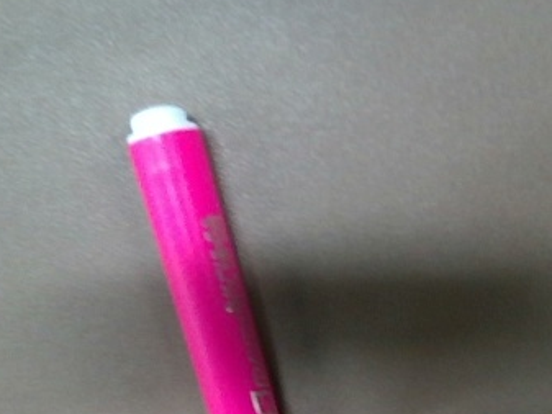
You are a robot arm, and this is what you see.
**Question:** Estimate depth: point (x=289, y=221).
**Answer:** 14.5 centimeters

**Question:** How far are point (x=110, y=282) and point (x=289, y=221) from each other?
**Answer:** 4.3 centimeters

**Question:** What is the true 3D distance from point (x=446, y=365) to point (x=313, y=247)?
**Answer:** 4.2 centimeters

